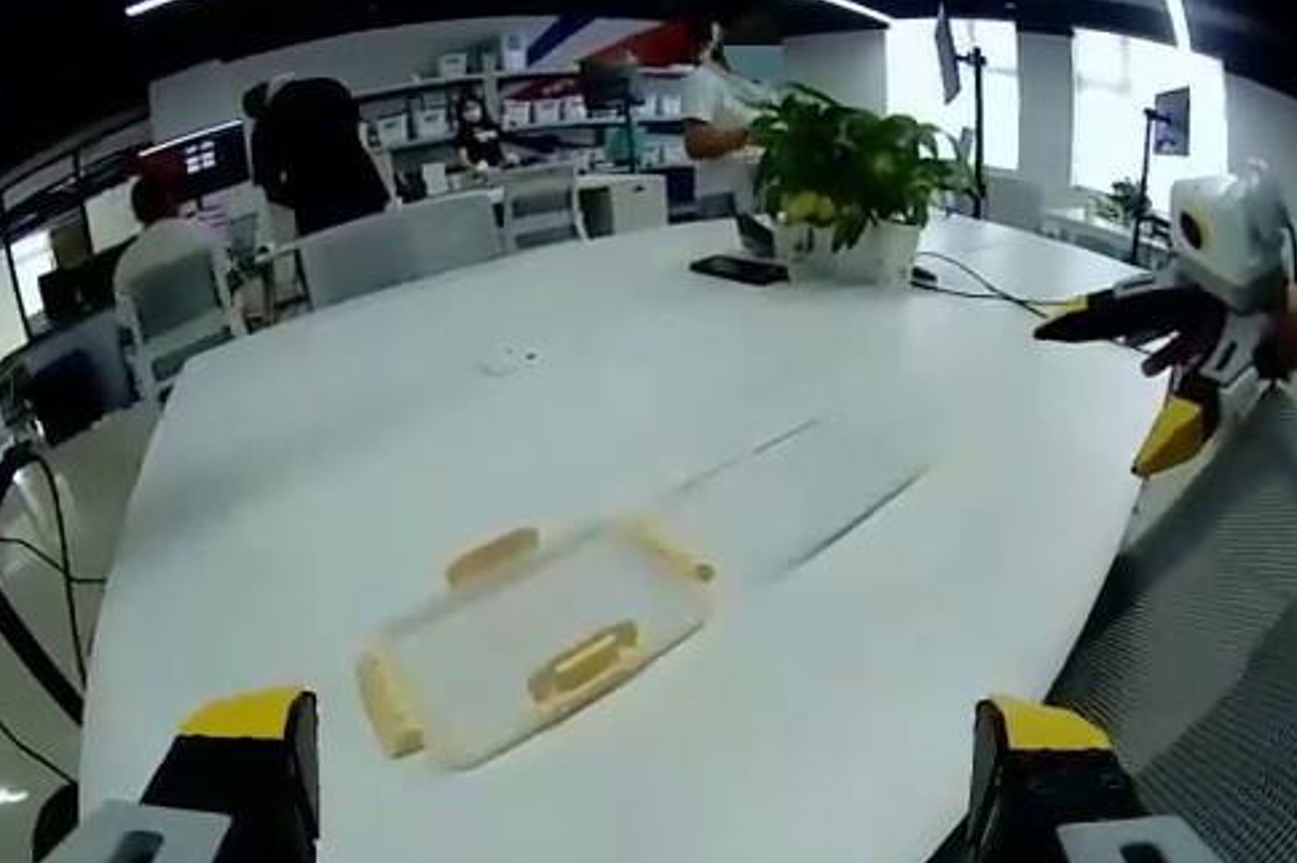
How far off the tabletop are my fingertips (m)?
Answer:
About 0.131 meters
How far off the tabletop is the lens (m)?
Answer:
About 0.238 meters
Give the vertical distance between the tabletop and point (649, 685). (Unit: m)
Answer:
About 0.000 meters
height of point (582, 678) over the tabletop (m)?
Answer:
About 0.018 meters
